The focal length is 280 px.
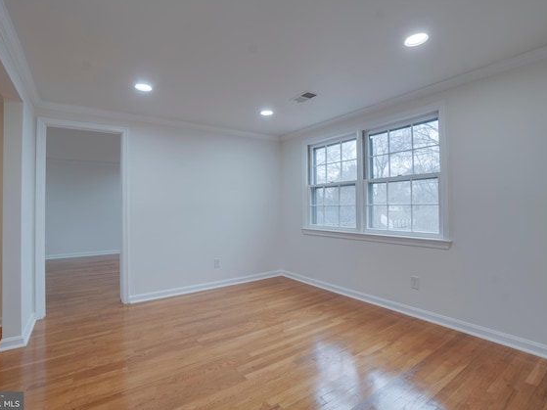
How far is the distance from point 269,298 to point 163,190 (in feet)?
6.85

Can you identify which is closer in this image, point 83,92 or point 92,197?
point 83,92

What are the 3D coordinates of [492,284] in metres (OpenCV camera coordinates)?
(1.99, 0.72, 2.62)

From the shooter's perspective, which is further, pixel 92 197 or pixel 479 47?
pixel 92 197

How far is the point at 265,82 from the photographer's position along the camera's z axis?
2841 millimetres

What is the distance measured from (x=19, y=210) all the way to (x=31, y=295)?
44.9 inches

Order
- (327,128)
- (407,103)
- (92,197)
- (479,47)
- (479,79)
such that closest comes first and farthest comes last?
(479,47)
(479,79)
(407,103)
(327,128)
(92,197)

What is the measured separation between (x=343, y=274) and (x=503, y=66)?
9.27 feet

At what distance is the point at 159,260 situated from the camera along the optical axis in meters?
3.88

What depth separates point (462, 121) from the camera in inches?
111

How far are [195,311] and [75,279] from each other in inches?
117

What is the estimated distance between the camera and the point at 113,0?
1695mm

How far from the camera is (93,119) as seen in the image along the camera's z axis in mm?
3537

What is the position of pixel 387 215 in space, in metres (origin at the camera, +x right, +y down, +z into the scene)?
(1.40, 0.13, 3.55)

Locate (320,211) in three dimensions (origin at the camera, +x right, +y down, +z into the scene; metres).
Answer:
(0.74, 0.11, 4.53)

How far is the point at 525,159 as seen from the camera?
245cm

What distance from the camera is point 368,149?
3.78m

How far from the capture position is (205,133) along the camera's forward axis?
14.2ft

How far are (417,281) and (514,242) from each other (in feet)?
3.21

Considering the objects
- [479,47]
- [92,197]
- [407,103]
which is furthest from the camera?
[92,197]

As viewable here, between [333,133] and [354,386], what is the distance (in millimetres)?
3187

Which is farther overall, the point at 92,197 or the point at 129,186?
the point at 92,197

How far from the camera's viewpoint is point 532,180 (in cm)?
241
